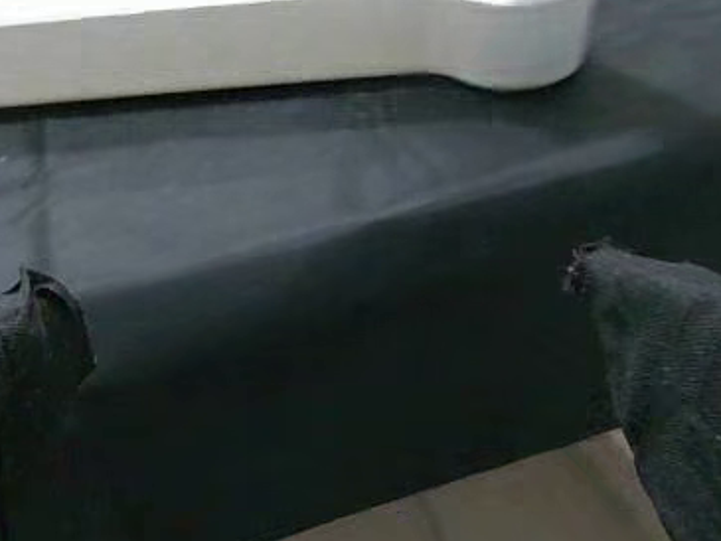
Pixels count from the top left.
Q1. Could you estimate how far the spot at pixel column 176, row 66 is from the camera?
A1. Around 27 cm

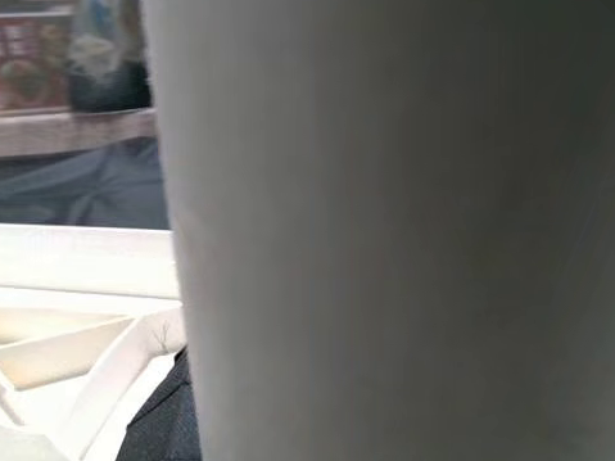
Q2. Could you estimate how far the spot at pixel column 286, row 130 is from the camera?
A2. Around 4 cm

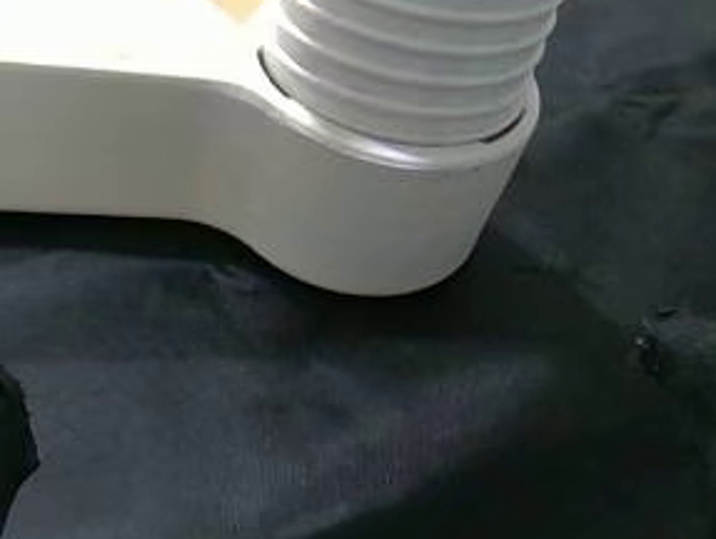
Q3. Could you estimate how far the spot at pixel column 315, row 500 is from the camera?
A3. Around 15 cm

